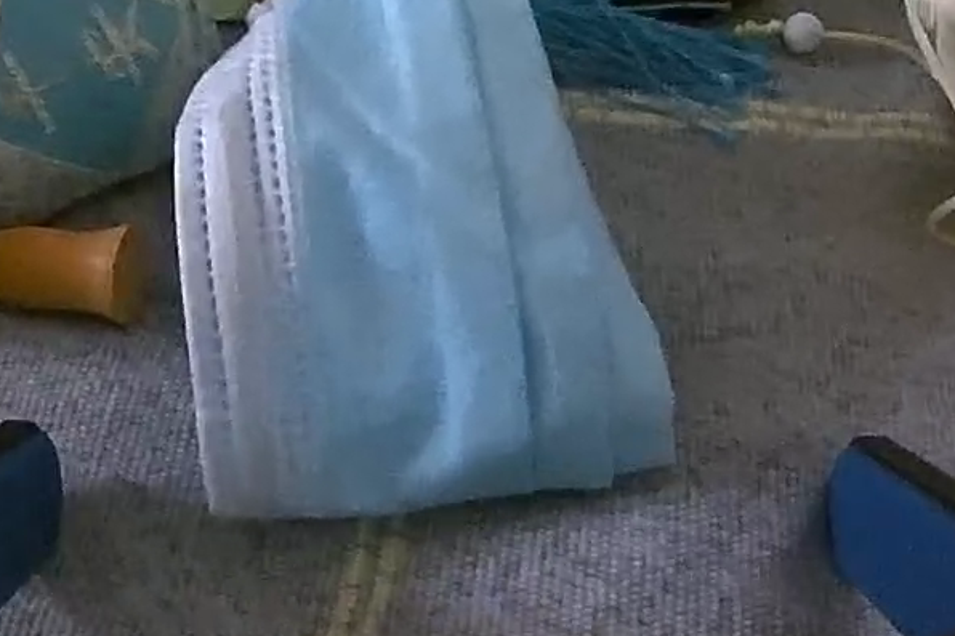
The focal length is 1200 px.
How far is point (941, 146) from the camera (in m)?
0.203
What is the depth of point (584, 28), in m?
0.213
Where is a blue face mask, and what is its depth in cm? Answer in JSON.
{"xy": [412, 314], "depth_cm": 14.7}
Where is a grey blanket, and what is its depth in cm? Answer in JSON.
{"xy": [680, 619], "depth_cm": 14.0}
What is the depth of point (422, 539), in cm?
14.9
